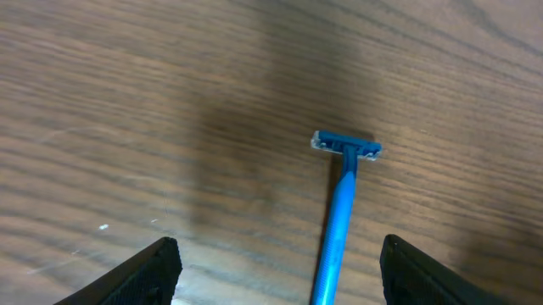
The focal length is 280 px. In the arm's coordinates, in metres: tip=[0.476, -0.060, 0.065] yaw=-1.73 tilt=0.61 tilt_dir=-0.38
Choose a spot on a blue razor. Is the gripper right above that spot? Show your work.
Blue razor: at (357, 148)
Going straight down, the gripper lands at: (254, 225)
Error right in the picture ~ 0.060 m
Error up in the picture ~ 0.046 m
Picture right, in the arm's axes = (cos(yaw), sin(yaw)) = (cos(-1.73), sin(-1.73)) = (-0.159, -0.987)
Picture up, in the arm's axes = (-sin(yaw), cos(yaw)) = (0.987, -0.159)
Move = error right * picture right + error up * picture up = 0.060 * (-0.159, -0.987) + 0.046 * (0.987, -0.159) = (0.036, -0.067) m
Goal = tip + move = (0.476, -0.060) + (0.036, -0.067) = (0.512, -0.127) m
Distance to move = sqrt(0.036**2 + (-0.067)**2) = 0.076 m
Lined up (within 0.02 m)? 0.076 >= 0.02, so no
